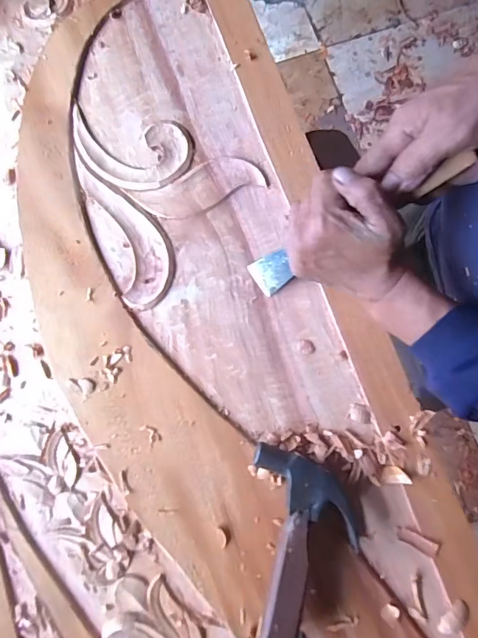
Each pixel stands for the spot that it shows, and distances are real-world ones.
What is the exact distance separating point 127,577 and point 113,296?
25.3 centimetres

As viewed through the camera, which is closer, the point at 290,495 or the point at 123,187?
the point at 290,495

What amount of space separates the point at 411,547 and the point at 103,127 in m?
0.509

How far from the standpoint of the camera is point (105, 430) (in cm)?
43.3

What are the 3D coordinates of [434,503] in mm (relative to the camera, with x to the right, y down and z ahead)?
(176, 159, 412)

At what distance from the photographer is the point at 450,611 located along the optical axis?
41.1 cm

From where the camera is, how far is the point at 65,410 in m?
0.437

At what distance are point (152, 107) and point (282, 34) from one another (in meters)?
1.200

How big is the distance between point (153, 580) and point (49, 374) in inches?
8.26

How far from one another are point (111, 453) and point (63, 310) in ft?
0.472

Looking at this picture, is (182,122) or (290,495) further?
(182,122)

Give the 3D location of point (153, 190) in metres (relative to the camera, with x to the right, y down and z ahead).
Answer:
(-0.089, -0.140, 0.440)

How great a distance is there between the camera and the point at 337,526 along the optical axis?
43.1cm

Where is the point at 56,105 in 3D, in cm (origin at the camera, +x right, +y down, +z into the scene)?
(-19.7, -23.4, 44.2)

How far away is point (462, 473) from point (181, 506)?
1.138 meters

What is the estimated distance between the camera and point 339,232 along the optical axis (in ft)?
1.099

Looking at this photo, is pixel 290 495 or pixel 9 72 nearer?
pixel 290 495

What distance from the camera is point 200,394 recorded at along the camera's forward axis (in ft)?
1.423

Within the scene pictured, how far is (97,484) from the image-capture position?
435 millimetres

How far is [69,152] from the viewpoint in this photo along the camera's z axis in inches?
17.41

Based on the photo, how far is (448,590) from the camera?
16.36 inches
